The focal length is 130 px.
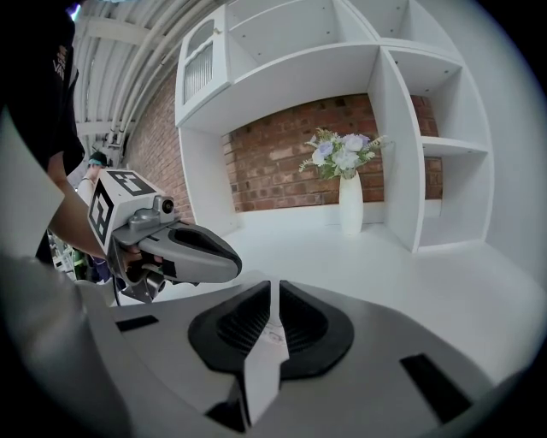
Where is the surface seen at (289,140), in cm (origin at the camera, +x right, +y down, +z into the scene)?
(6.5, -36.3, 54.5)

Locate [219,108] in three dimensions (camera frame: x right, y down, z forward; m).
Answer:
(-0.202, -0.399, 0.360)

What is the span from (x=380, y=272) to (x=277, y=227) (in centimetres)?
44.3

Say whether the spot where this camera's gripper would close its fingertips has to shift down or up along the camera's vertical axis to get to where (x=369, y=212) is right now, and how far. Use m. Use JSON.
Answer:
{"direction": "up", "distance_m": 0.076}

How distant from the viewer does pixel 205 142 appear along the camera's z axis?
0.508 metres

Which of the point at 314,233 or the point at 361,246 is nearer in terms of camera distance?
the point at 361,246

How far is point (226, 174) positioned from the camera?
2.098 feet

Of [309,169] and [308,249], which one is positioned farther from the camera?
[309,169]

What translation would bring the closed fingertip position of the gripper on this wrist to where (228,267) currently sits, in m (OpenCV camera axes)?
(-0.040, -0.004, 0.016)

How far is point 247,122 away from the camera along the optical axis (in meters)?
0.518

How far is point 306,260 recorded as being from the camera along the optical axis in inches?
12.03

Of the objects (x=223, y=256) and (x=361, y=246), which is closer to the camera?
(x=223, y=256)

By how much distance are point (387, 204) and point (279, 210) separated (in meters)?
0.429

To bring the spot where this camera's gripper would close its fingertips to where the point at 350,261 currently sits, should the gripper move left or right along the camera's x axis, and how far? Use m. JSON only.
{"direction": "right", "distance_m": 0.180}

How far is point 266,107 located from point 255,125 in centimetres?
18.2

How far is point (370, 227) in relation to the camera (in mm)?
402

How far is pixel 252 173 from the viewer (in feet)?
2.199

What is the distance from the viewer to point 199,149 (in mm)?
484

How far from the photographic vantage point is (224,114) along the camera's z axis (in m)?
0.407

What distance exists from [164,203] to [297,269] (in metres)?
0.273

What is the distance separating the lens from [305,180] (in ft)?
1.880

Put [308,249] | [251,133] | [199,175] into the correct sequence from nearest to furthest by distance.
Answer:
[308,249] < [199,175] < [251,133]

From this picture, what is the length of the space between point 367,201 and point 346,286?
0.442 metres

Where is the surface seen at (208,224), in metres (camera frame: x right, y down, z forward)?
(-0.296, 0.026, 0.540)

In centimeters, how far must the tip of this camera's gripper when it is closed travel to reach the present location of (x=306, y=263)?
21.3

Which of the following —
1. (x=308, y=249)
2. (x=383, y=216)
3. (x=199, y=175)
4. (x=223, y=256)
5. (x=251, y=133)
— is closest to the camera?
(x=223, y=256)

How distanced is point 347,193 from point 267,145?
1.484ft
